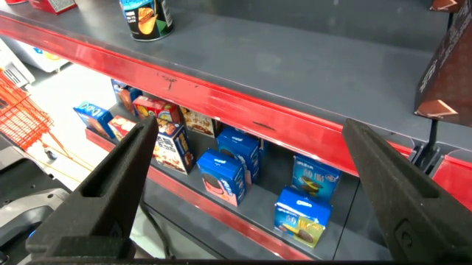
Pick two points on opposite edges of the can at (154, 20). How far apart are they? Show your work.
Real span ≈ 6.3 cm
Edge pixels: (126, 20), (172, 20)
Span in the image = 172 − 126 = 46 px
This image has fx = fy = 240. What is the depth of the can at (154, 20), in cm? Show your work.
Depth = focal length × real span ÷ span in the image = 240 × 6.3 ÷ 46 = 32.9 cm
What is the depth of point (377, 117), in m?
0.216
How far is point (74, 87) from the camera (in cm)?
168.4
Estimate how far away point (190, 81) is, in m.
0.290
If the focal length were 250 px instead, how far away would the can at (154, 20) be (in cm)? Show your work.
Depth = focal length × real span ÷ span in the image = 250 × 6.3 ÷ 46 = 34.2 cm
